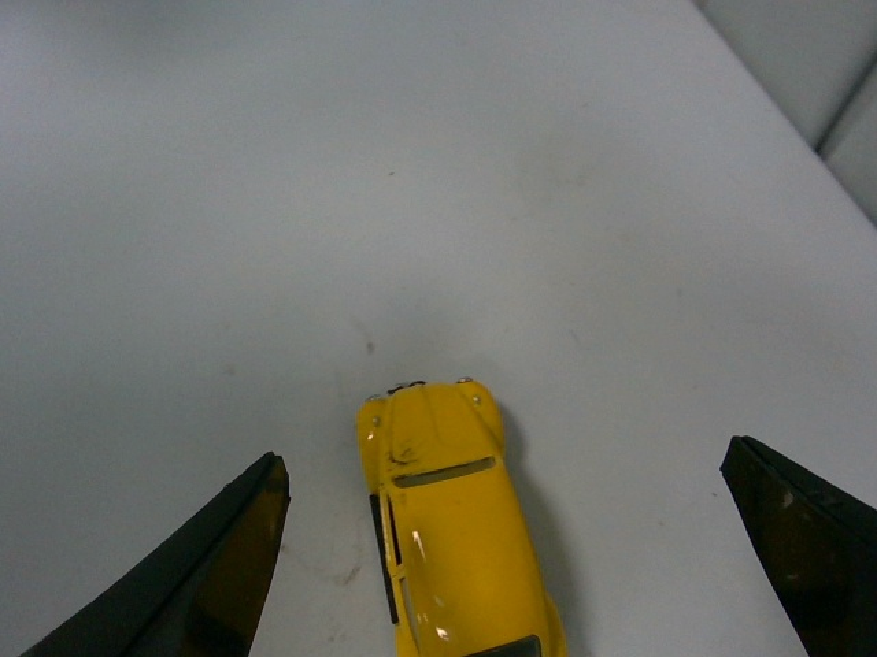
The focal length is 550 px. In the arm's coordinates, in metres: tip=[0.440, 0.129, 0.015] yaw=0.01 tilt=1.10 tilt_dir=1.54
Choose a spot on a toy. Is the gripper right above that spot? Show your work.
Toy: pixel (444, 515)
Where the gripper would land: (446, 530)
Error right in the picture ~ -0.001 m
Error up in the picture ~ 0.004 m
Picture right, in the arm's axes = (cos(yaw), sin(yaw)) = (cos(0.01), sin(0.01)) = (1.000, 0.010)
Picture up, in the arm's axes = (-sin(yaw), cos(yaw)) = (-0.010, 1.000)
Move = error right * picture right + error up * picture up = -0.001 * (1.000, 0.010) + 0.004 * (-0.010, 1.000) = (-0.001, 0.004) m
New position = tip + move = (0.440, 0.129) + (-0.001, 0.004) = (0.439, 0.133) m
Distance to move = sqrt((-0.001)**2 + 0.004**2) = 0.004 m
Lined up (within 0.02 m)? 0.004 < 0.02, so yes
